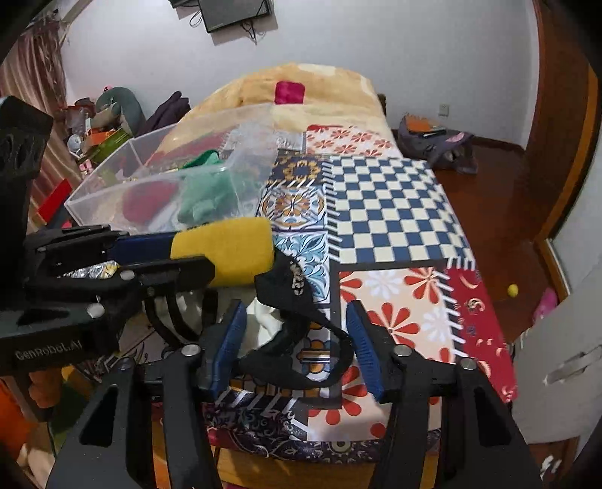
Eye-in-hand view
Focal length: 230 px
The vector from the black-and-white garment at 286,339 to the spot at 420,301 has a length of ninety-seven millimetres.
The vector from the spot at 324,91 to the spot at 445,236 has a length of five hundred eighty-seven millimetres.
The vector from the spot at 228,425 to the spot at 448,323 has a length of one hundred fifty-four millimetres.
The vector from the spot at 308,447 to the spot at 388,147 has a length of four hundred twenty-seven millimetres.
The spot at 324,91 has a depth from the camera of five hundred fifty-six millimetres.
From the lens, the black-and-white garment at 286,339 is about one hundred eleven millimetres away.
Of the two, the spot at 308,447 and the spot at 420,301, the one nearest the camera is the spot at 308,447.
